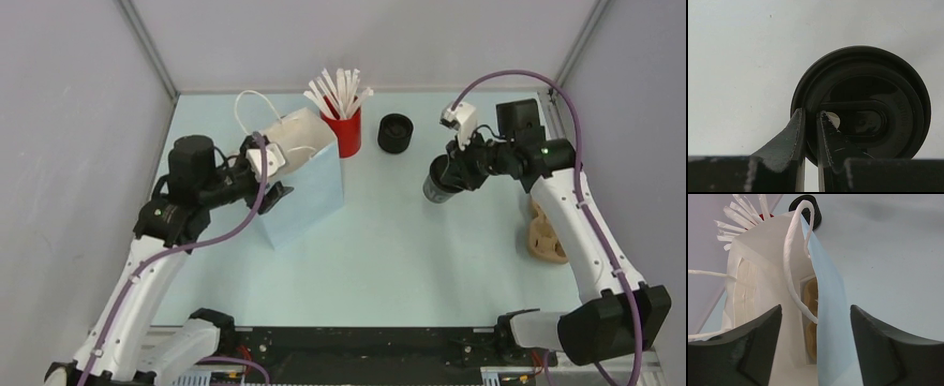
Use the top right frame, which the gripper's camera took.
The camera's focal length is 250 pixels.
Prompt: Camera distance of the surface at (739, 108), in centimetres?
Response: 38.3 centimetres.

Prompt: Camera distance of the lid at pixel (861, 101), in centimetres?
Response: 15.2 centimetres.

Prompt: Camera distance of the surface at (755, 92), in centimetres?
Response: 38.0 centimetres.

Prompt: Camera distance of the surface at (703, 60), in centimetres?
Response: 38.5 centimetres.

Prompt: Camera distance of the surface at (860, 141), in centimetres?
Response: 15.4 centimetres.

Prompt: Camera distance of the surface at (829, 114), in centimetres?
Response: 15.2 centimetres.

